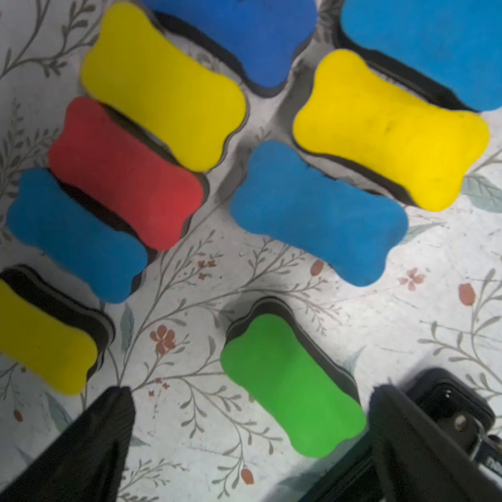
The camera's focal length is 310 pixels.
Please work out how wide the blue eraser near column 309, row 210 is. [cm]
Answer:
3.0
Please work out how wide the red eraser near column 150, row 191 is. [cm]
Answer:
3.3
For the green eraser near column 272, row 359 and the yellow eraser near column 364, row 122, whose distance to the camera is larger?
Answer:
green eraser
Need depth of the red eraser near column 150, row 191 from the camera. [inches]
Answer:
5.3
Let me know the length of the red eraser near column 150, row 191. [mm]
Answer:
66
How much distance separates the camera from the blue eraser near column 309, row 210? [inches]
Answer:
5.1
